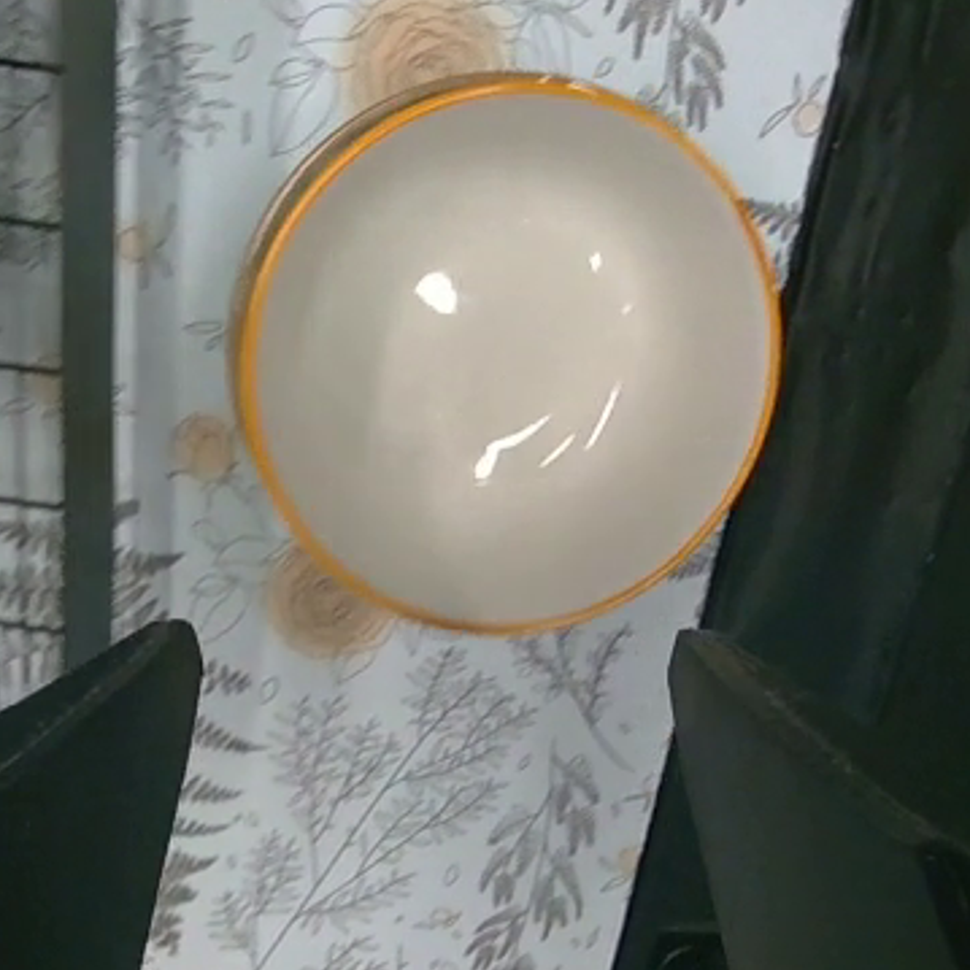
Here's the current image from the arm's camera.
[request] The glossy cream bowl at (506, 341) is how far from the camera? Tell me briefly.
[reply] It's roughly 239 millimeters from the lens.
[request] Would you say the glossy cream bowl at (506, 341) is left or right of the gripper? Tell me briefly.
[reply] The glossy cream bowl at (506, 341)? right.
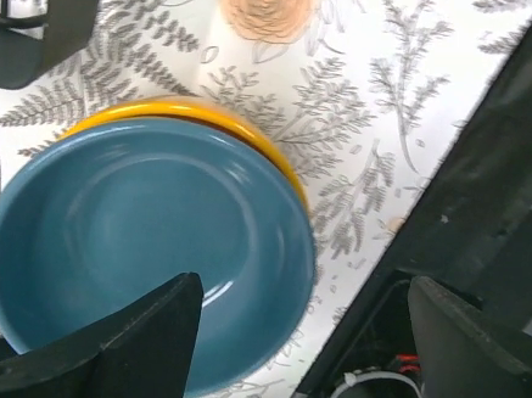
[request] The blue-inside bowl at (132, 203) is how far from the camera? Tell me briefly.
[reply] It's roughly 199 millimeters from the lens.
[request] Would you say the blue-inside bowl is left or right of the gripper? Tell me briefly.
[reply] The blue-inside bowl? left.
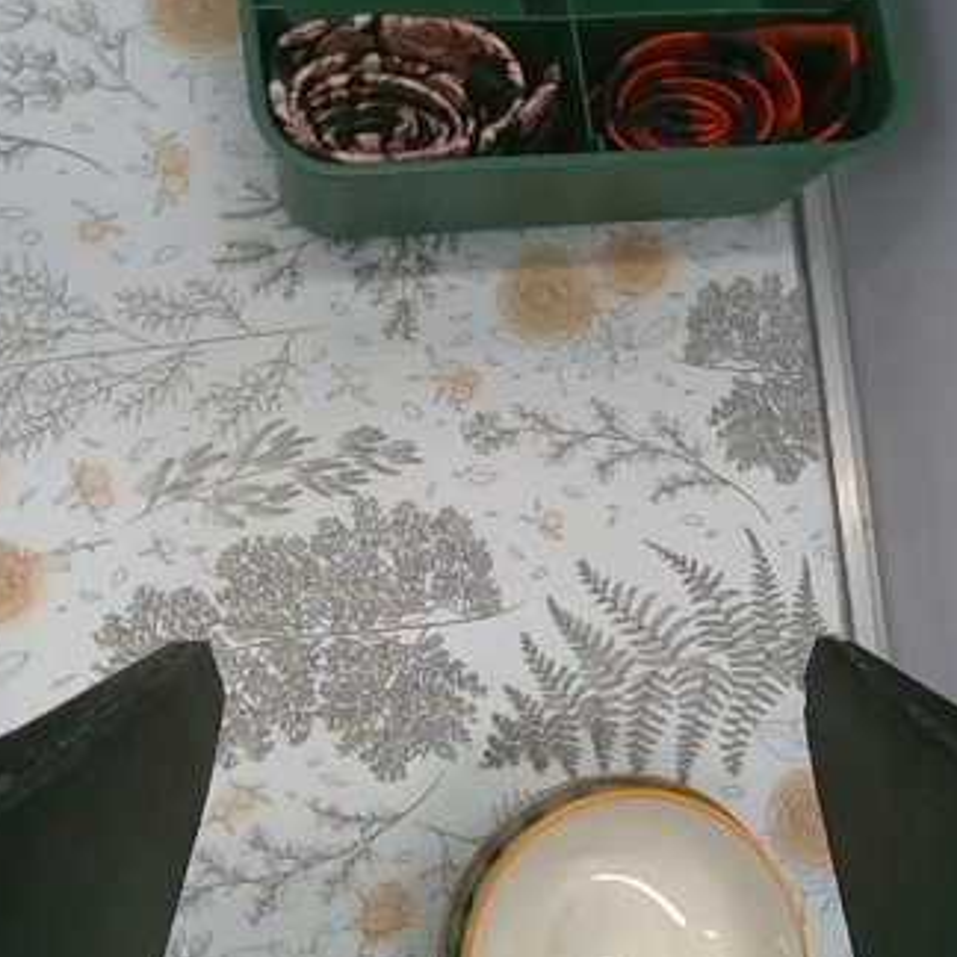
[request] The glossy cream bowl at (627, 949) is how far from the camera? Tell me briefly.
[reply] It's roughly 400 millimeters from the lens.
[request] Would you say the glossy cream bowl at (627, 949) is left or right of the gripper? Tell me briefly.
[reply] The glossy cream bowl at (627, 949)? right.
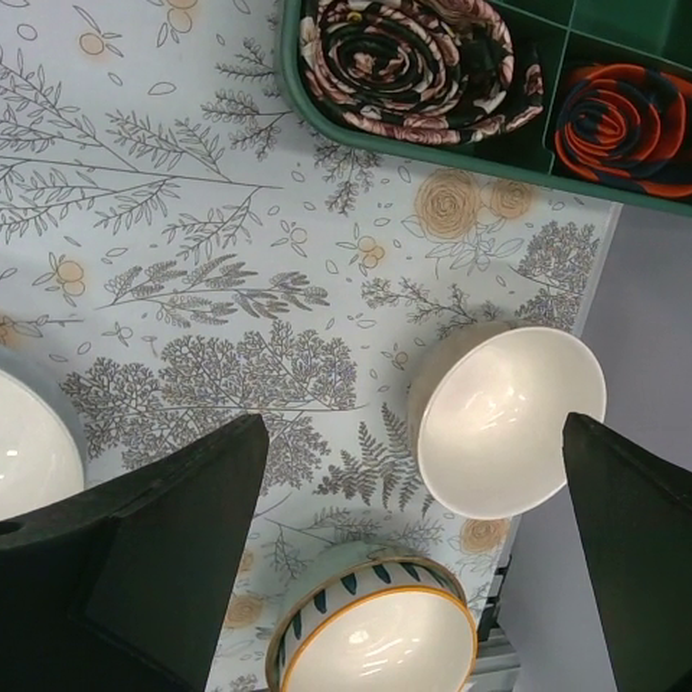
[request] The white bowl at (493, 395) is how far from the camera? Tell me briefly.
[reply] It's roughly 365 millimeters from the lens.
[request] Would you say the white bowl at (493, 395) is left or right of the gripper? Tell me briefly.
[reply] The white bowl at (493, 395)? right.
